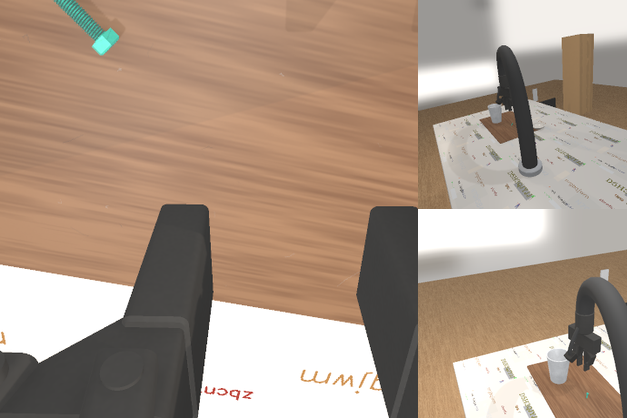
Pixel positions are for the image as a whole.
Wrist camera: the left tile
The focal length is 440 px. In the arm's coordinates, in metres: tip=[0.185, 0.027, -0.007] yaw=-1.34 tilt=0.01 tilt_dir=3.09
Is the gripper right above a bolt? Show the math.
Bolt: at (82, 18)
Spot straight below the gripper: (274, 106)
Offset right in the picture ≈ -0.058 m
Offset up in the picture ≈ 0.029 m
Picture right, in the arm's axes = (cos(yaw), sin(yaw)) = (cos(-1.34), sin(-1.34)) = (0.229, -0.973)
Picture up, in the arm's axes = (-sin(yaw), cos(yaw)) = (0.973, 0.229)
Move = offset right * picture right + offset up * picture up = -0.058 * (0.229, -0.973) + 0.029 * (0.973, 0.229) = (0.015, 0.063) m
Target = tip + move = (0.185, 0.027) + (0.015, 0.063) = (0.200, 0.090) m
Length of the move = sqrt(0.015^2 + 0.063^2) = 0.065 m
Lined up (within 0.02 m)? 0.065 >= 0.02, so no
